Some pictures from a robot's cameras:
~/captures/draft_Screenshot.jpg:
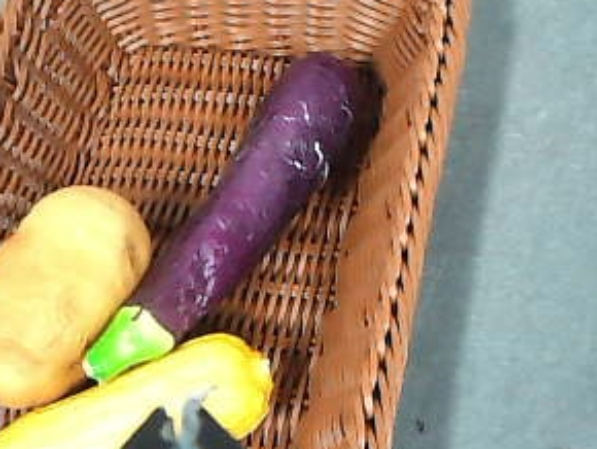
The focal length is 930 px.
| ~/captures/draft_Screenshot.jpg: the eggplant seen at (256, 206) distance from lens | 355 mm |
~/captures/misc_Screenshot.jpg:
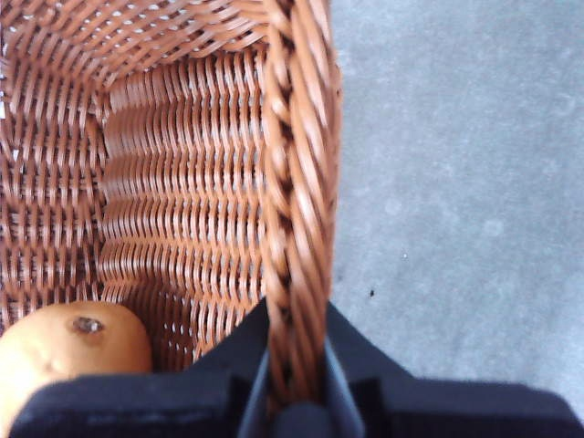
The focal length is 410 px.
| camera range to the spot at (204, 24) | 181 mm |
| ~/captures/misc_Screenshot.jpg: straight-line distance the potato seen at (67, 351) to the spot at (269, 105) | 128 mm |
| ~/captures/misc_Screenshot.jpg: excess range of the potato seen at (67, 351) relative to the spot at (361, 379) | 84 mm |
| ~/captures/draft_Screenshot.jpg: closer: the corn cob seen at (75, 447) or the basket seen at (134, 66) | the corn cob |
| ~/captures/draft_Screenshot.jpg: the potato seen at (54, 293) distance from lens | 331 mm |
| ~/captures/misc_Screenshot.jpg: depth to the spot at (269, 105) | 97 mm |
